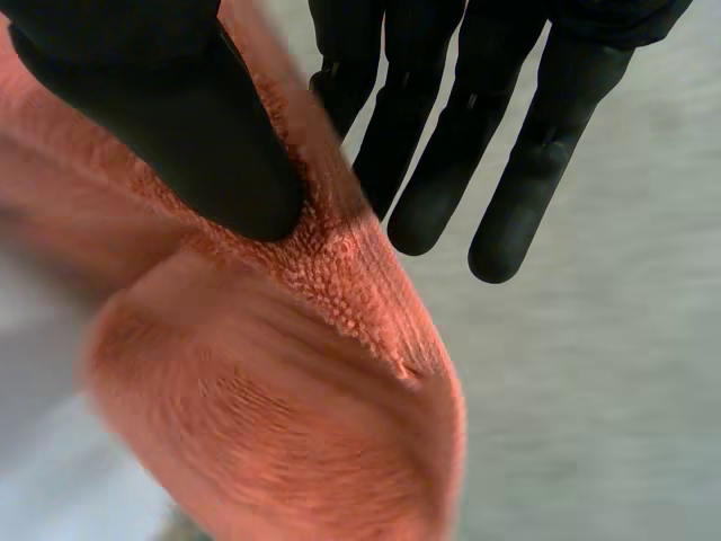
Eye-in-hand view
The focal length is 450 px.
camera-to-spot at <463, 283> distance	25.5 inches
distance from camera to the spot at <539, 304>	24.8 inches
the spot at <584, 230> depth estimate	23.6 inches
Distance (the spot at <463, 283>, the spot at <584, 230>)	6.9 inches
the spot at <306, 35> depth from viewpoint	25.7 inches
